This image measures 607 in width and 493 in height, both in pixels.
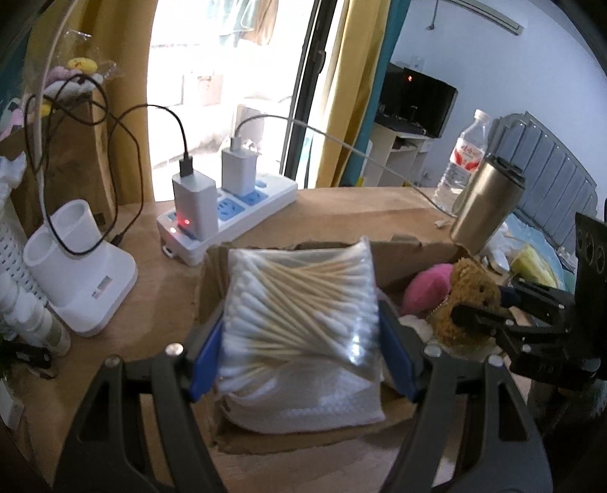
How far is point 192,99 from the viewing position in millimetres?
1446

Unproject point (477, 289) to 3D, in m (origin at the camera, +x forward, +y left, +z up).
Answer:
(0.144, -0.139, -0.035)

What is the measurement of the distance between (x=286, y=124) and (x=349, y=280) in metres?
1.178

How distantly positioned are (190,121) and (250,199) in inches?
72.60

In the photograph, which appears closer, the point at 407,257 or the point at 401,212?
the point at 407,257

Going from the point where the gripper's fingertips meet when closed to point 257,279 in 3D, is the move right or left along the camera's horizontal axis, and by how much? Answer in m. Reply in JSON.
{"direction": "left", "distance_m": 0.020}

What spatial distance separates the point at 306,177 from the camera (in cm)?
121.5

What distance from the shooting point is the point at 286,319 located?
0.094 metres

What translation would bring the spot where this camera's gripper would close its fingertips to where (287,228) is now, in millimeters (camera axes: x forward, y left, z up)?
(161, 17, 56)

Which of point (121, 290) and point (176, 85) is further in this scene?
point (176, 85)

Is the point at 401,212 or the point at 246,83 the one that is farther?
the point at 246,83

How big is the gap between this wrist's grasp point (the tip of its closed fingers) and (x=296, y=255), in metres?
0.035

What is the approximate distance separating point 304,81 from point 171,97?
1.182m

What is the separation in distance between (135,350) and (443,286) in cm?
27.2

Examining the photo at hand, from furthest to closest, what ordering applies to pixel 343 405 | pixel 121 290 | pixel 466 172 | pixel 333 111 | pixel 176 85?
1. pixel 176 85
2. pixel 333 111
3. pixel 466 172
4. pixel 121 290
5. pixel 343 405

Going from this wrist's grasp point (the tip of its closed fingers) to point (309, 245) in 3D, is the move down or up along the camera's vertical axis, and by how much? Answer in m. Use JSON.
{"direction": "up", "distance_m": 0.035}

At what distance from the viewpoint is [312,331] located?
0.300 feet

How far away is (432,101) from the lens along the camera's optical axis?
1.256 m

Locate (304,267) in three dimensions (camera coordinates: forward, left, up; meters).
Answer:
(0.109, -0.001, -0.011)

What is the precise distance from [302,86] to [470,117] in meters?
1.478

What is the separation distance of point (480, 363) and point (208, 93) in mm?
2075

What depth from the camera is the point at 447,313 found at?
15.0cm

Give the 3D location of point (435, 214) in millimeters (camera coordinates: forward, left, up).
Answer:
(399, -261, 61)

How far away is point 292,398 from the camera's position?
87mm

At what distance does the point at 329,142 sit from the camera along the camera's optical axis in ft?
2.783

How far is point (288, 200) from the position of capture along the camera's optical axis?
0.321 m

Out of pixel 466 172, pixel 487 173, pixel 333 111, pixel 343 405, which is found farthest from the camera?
pixel 333 111
